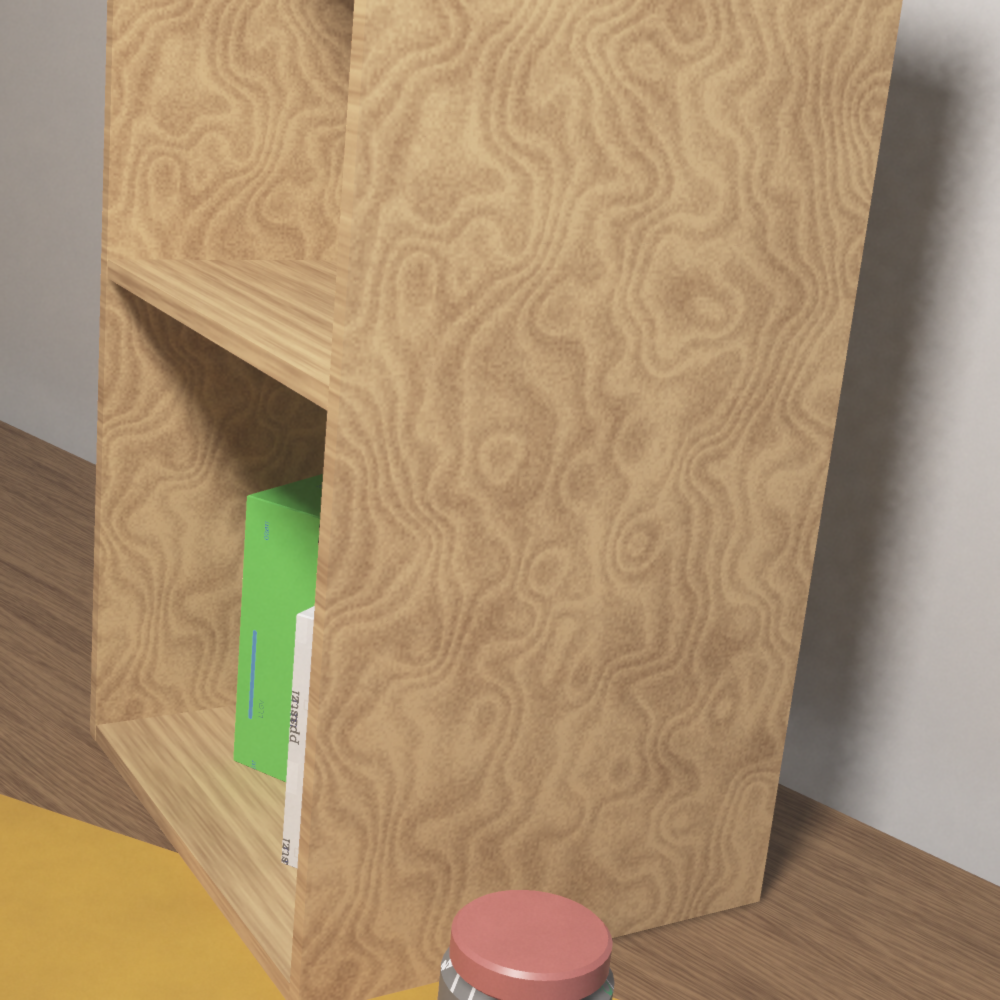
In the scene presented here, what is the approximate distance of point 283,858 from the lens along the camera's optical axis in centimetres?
89.0

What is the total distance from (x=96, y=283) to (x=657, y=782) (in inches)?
41.60

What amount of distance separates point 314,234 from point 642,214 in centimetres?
32.1

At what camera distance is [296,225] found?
999 millimetres

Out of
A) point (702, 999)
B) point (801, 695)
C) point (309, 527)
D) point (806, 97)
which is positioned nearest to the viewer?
point (806, 97)

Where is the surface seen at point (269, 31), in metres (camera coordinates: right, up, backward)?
(-0.134, 0.272, -0.954)

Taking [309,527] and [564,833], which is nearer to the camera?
[564,833]

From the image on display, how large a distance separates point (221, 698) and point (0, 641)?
0.205 metres

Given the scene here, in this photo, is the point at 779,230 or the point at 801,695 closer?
the point at 779,230

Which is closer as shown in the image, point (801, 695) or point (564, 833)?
point (564, 833)

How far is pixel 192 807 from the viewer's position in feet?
3.090

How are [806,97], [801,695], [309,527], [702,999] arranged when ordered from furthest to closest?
[801,695], [309,527], [702,999], [806,97]

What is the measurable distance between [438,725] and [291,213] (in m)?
0.372

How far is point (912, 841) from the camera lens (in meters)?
1.103

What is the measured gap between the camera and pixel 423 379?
2.327 feet

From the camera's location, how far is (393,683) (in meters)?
0.749

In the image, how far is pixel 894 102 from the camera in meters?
1.033

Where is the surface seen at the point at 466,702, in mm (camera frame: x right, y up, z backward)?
(-16, -95, -774)

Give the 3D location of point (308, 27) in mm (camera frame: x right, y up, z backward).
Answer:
(-113, 278, -965)

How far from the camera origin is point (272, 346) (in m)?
0.765

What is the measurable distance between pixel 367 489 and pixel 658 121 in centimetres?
20.9

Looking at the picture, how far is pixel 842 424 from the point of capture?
1.095m

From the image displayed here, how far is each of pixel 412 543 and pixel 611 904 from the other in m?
0.254
